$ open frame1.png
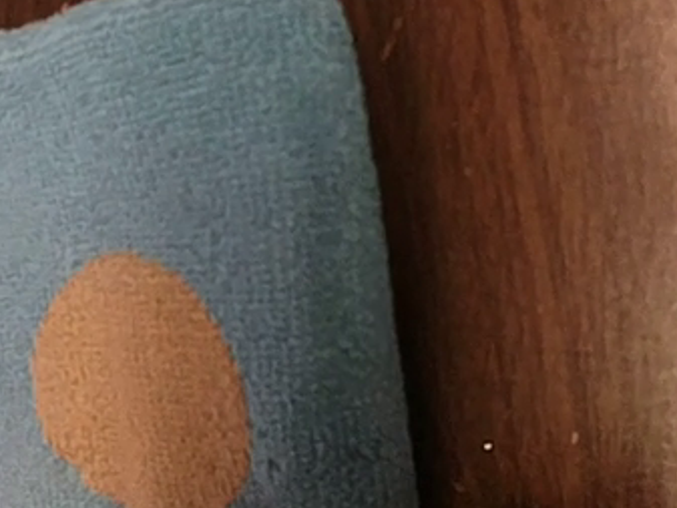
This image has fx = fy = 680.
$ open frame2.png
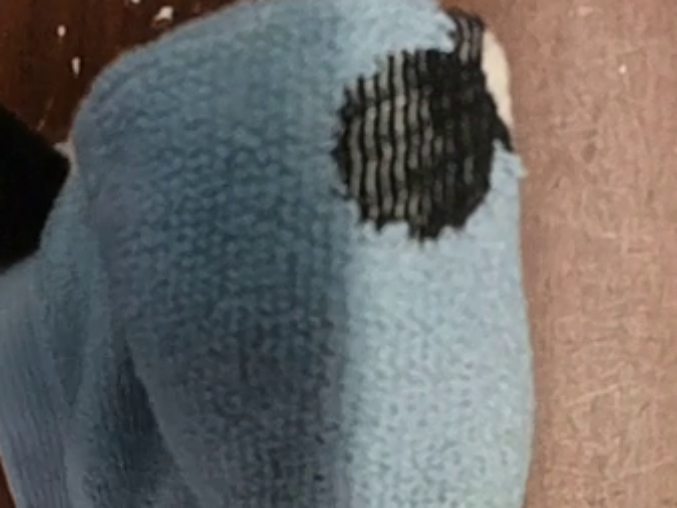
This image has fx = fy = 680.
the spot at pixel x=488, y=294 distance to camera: 2.5 inches
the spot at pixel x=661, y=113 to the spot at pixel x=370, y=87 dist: 2.8 inches
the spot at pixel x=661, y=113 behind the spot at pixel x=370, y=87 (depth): 1.9 inches
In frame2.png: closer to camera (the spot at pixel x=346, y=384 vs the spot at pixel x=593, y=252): The spot at pixel x=346, y=384
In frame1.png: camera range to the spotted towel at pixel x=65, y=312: 4.1 inches
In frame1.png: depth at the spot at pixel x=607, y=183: 3.6 inches
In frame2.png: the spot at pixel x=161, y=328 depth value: 2.7 inches
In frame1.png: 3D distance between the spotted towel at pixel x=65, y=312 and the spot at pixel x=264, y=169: 1.7 inches
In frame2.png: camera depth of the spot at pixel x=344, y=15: 2.4 inches
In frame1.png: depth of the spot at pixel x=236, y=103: 3.7 inches
